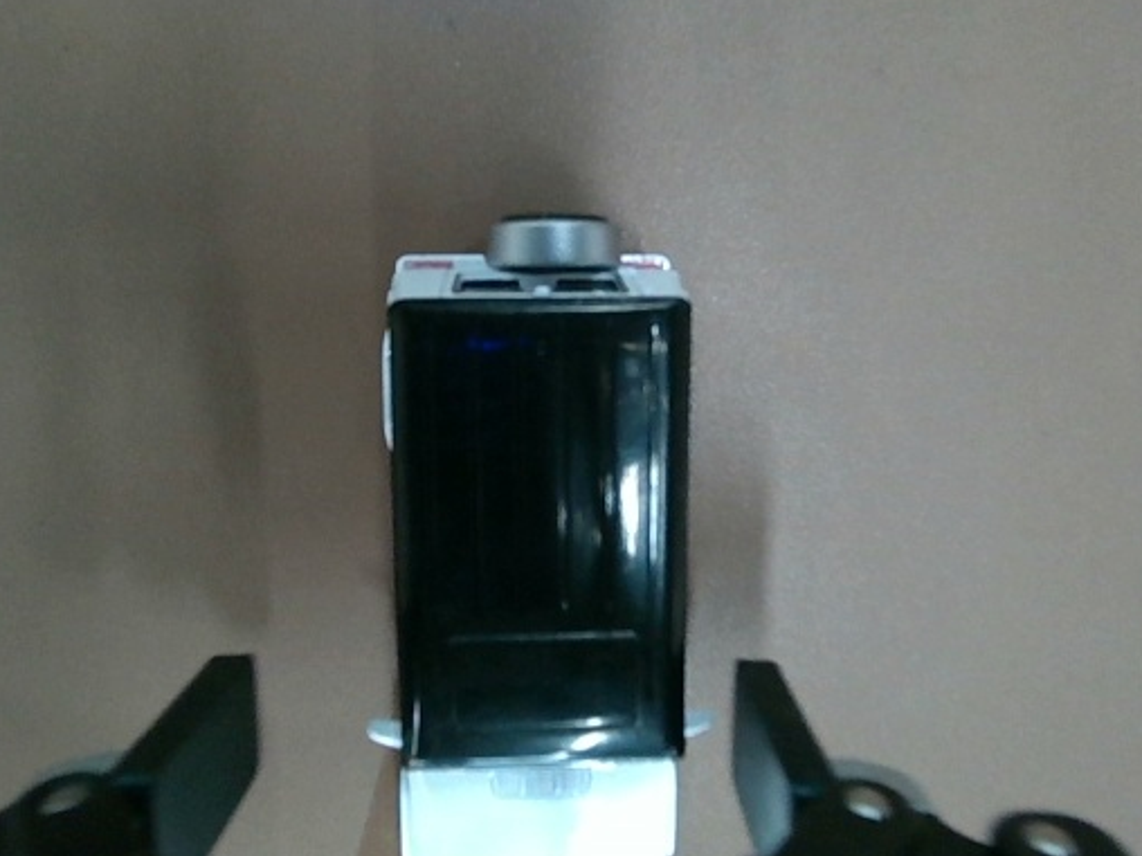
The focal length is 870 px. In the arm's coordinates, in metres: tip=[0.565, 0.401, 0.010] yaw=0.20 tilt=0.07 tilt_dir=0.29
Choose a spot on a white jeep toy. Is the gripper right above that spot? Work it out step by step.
White jeep toy: pixel (538, 504)
Going straight down, the gripper lands at: (503, 688)
Error right in the picture: about 0.006 m
Error up in the picture: about 0.044 m
Picture right, in the arm's axes = (cos(yaw), sin(yaw)) = (cos(0.20), sin(0.20)) = (0.980, 0.199)
Picture up, in the arm's axes = (-sin(yaw), cos(yaw)) = (-0.199, 0.980)
Move = error right * picture right + error up * picture up = 0.006 * (0.980, 0.199) + 0.044 * (-0.199, 0.980) = (-0.003, 0.044) m
Goal = tip + move = (0.565, 0.401) + (-0.003, 0.044) = (0.562, 0.445) m
Length of the move = sqrt((-0.003)^2 + 0.044^2) = 0.044 m
Lined up (within 0.02 m)? 0.044 >= 0.02, so no
